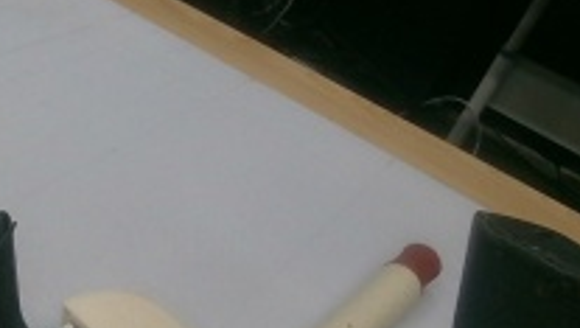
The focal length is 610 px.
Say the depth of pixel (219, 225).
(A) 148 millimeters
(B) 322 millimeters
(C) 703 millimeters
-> B
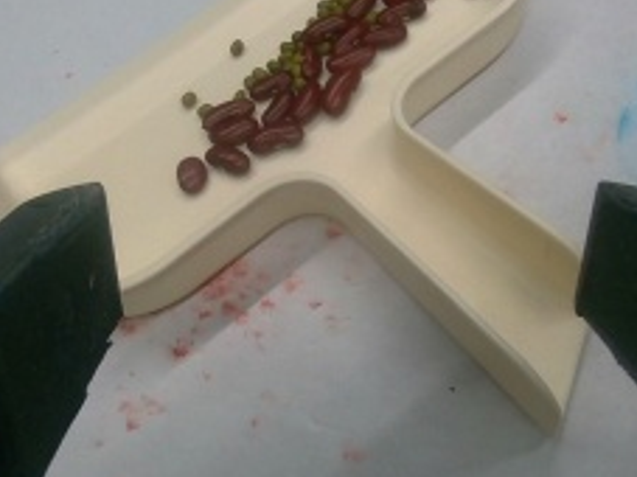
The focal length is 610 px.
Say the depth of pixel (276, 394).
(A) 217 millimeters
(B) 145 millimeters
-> B
